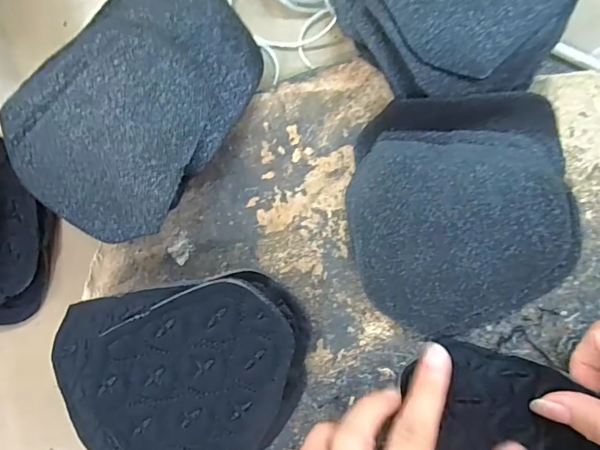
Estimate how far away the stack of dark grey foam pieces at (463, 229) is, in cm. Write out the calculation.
Edges: (463, 96), (463, 332)
True size ≈ 12.6 cm
Size in pixels = 332 − 96 = 236 px
Focal length ≈ 440 px
Depth = focal length × true size ÷ size in pixels = 440 × 12.6 ÷ 236 = 23.5 cm
